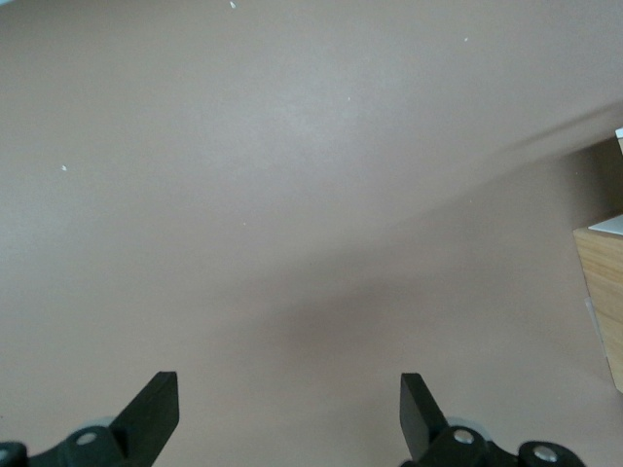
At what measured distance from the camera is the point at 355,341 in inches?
21.81

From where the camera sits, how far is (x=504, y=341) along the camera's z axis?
54.9 cm

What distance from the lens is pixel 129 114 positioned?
1.655ft

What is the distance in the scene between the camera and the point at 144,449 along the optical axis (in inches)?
4.80

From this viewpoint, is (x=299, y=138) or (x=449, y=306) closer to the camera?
(x=299, y=138)

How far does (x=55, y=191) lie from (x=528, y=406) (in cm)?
75.6

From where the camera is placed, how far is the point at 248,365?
56.3cm

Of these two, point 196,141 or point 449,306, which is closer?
point 196,141

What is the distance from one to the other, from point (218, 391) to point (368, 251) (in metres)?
0.311

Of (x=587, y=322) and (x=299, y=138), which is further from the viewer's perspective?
(x=587, y=322)

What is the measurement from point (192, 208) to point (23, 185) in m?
0.238

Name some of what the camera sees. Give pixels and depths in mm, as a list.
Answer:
- box (604, 291): 508 mm

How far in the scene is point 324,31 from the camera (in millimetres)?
482

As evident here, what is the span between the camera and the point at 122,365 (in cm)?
56.5

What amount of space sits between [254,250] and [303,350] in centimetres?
16.5

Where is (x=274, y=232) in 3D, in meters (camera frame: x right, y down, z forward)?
(-0.057, -0.008, 0.528)

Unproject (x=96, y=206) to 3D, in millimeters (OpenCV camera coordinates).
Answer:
(-306, -44, 526)

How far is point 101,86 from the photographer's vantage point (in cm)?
49.9
